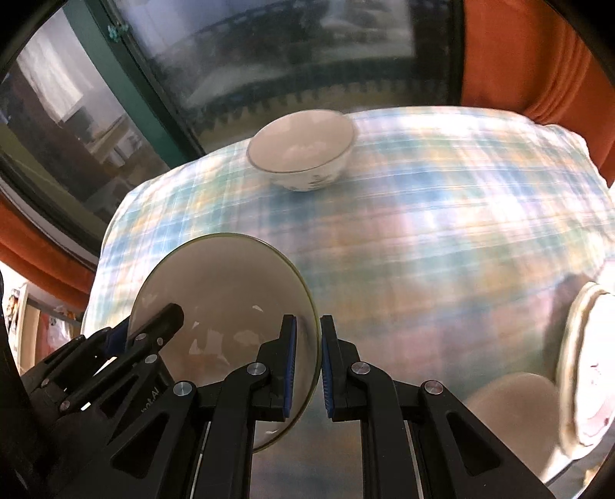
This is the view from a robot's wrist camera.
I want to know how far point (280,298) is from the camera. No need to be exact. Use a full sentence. From the viewpoint of this photo, point (280,298) is 13cm away.
